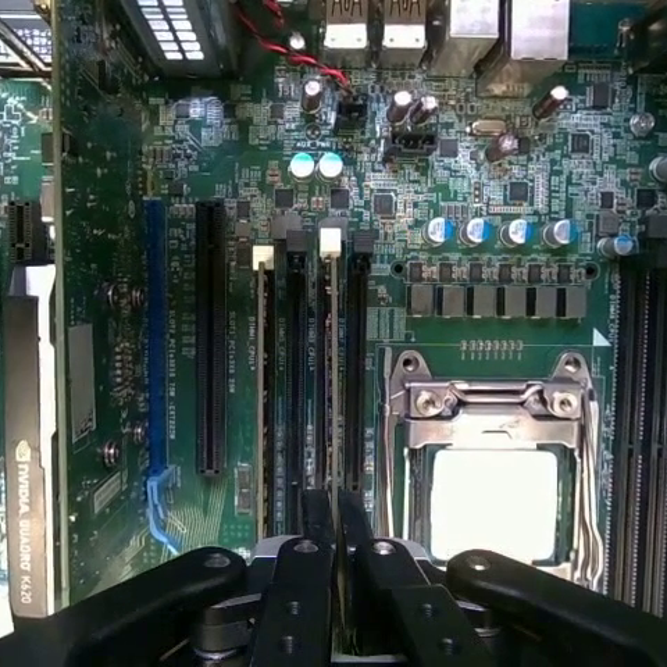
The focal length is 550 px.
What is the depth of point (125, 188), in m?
0.15
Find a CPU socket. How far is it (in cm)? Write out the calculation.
Pixel: (493, 471)
Edges: (406, 469), (595, 469)
Size in the image = 595 - 406 = 189 px
Real size ≈ 6.5 cm
Distance = focal length · real size / size in the image = 550 · 6.5 / 189 = 18.9 cm
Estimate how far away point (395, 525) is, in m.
0.19
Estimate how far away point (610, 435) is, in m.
0.19
